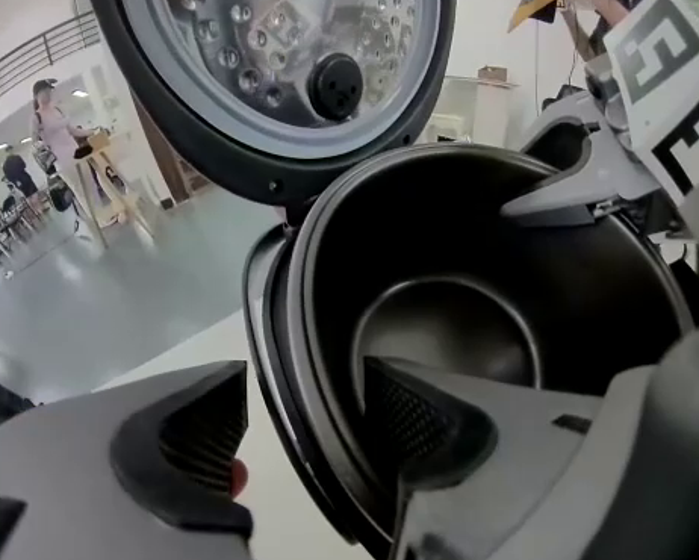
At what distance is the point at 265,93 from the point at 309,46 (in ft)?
0.138

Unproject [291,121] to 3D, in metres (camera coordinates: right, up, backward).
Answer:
(-0.033, 0.096, -0.115)

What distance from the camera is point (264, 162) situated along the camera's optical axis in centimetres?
11.1

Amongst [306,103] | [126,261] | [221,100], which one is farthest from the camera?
[126,261]

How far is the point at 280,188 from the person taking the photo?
0.421 feet

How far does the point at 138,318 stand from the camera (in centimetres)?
92.6

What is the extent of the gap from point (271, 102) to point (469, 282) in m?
0.225

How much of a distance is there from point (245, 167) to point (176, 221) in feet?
6.234

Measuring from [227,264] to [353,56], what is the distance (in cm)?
131.2

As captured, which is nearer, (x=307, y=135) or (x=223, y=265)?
(x=307, y=135)

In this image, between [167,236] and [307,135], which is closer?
[307,135]

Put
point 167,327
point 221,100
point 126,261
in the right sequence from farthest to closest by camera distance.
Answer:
1. point 126,261
2. point 167,327
3. point 221,100

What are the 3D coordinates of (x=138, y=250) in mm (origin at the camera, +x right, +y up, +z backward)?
(-1533, 167, -1224)

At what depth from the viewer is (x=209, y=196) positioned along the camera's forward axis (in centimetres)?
166.2

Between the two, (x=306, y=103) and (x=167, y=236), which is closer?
(x=306, y=103)

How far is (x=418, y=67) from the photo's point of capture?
0.485 ft

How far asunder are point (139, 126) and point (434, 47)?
1985 millimetres

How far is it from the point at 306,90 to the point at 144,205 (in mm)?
2092

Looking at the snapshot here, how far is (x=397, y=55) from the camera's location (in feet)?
0.432

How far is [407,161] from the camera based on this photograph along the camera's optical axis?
14.5 cm

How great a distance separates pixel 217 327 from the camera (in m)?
0.315

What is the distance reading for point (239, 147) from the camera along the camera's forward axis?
0.315ft

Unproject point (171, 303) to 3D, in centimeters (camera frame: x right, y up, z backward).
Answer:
(-94.6, -16.0, -100.9)
